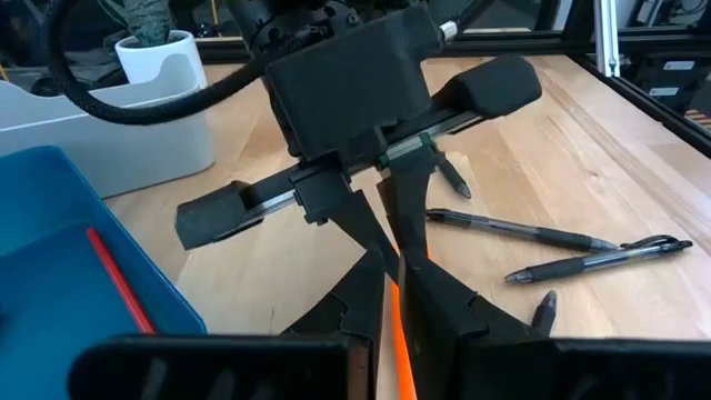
**which way from the blue tray located at x=62, y=309 are the jaws in the image, right or left?**
right

**Is the robot's gripper left of the black pen located at x=551, y=237 in this frame?**
yes

**With the gripper held still, toward which side of the image should the red pencil located at x=137, y=311 be moved to come in line with it?**
right

**In the image, should the black pen located at x=551, y=237 move up or down to reach the blue tray located at x=62, y=309?**
down

